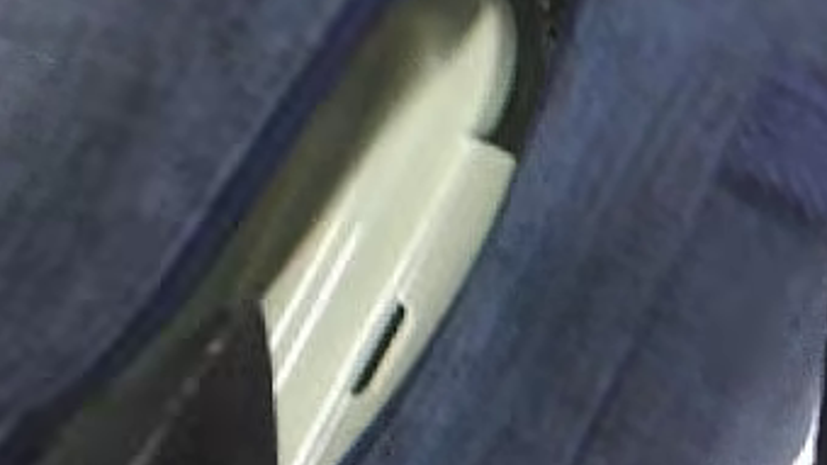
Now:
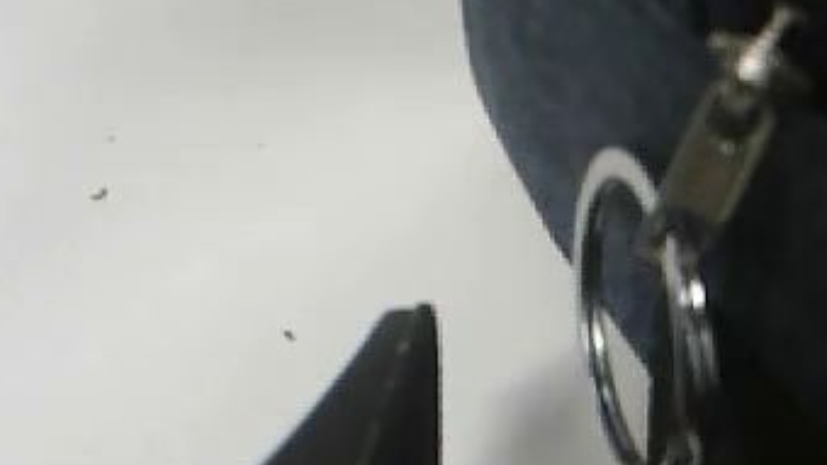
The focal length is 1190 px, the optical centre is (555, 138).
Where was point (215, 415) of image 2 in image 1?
out of view
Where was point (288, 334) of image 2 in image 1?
out of view
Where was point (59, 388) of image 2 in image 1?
out of view
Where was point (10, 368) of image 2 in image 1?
out of view
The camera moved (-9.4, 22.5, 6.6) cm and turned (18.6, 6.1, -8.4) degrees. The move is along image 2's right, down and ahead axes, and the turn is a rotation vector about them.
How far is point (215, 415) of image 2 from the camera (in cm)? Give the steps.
In image 1: out of view, so can't triangulate
Depth ≈ 16.6 cm
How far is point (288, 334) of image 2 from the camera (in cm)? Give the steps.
In image 1: out of view, so can't triangulate
Depth ≈ 17.3 cm
